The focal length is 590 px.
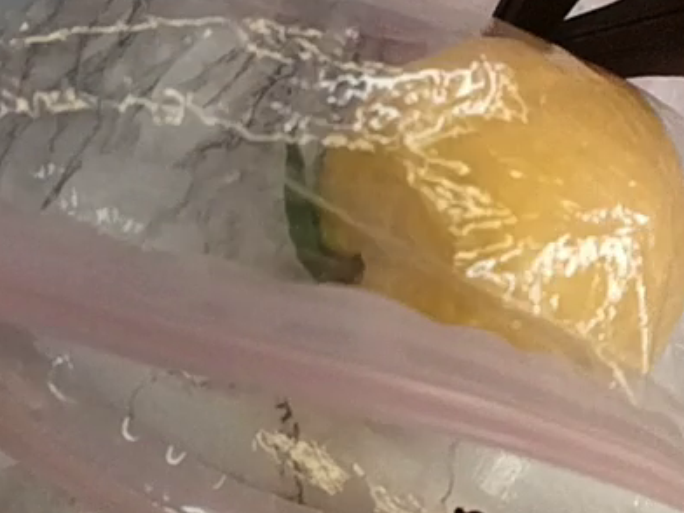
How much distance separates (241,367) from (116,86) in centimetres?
8.0

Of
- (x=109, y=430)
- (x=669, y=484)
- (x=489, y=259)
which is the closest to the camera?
(x=489, y=259)

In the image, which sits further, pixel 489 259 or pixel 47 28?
pixel 47 28

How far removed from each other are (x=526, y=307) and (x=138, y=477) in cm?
8.9

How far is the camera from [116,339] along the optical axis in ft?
0.422

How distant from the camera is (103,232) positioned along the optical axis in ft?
0.442

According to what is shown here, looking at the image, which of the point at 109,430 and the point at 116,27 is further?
the point at 116,27

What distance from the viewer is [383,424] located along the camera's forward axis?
0.133 meters

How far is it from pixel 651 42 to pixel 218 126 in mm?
105

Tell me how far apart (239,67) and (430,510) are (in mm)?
121

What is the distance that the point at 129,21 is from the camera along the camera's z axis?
0.148 metres

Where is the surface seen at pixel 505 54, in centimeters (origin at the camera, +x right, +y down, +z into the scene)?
(3.3, -3.9, 10.9)

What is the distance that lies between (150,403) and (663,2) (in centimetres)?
14.8

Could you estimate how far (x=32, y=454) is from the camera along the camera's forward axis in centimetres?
11.7

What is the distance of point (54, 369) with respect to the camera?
0.407ft

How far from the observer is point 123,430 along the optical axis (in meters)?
0.123

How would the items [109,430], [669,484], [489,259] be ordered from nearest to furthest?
[489,259] → [109,430] → [669,484]

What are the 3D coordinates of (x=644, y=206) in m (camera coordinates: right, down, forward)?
(0.059, -0.009, 0.104)

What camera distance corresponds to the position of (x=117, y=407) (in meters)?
0.125

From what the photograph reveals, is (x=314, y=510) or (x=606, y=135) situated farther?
(x=314, y=510)

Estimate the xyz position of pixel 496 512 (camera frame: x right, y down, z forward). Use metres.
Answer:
(0.039, 0.062, 0.133)

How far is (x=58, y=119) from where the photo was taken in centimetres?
13.8

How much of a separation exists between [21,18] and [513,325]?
0.483 feet
